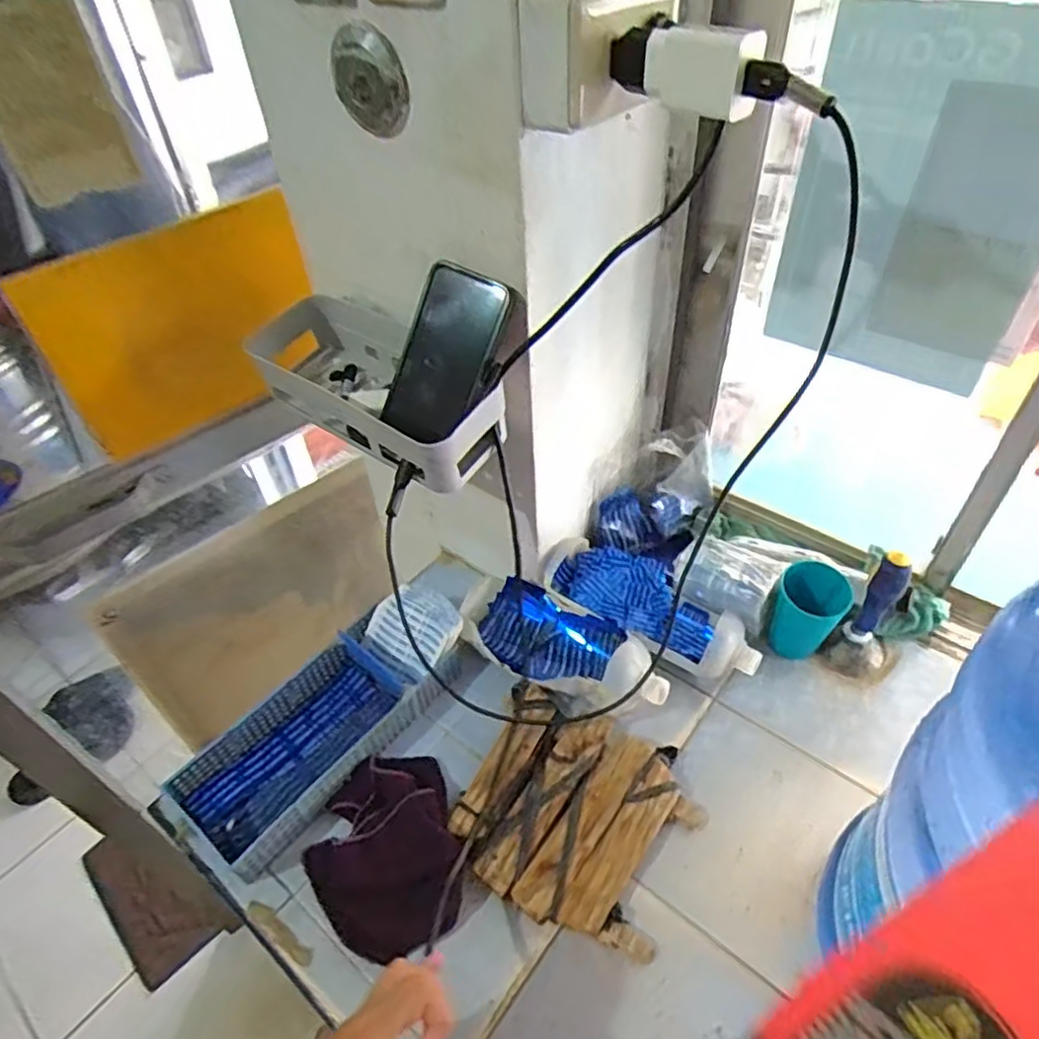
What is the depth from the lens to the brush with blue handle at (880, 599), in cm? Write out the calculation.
Opposite edges: (908, 557), (842, 675)
Actual span across the view ~ 13.5 cm
Span in pixels = sqrt((908 - 842)**2 + (675 - 557)**2) = 135 px
Focal length ~ 670 px
Depth = focal length * actual span / span in pixels = 670 * 13.5 / 135 = 67.0 cm
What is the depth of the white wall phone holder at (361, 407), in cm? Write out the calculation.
Opposite edges: (264, 325), (490, 455)
Actual span across the view ~ 24.7 cm
Span in pixels = sqrt((490 - 264)**2 + (455 - 325)**2) = 261 px
Depth = focal length * actual span / span in pixels = 670 * 24.7 / 261 = 63.4 cm
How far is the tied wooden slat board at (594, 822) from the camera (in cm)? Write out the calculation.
Opposite edges: (499, 732), (704, 824)
Actual span across the view ~ 20.6 cm
Span in pixels = sqrt((704 - 499)**2 + (824 - 732)**2) = 225 px
Depth = focal length * actual span / span in pixels = 670 * 20.6 / 225 = 61.3 cm
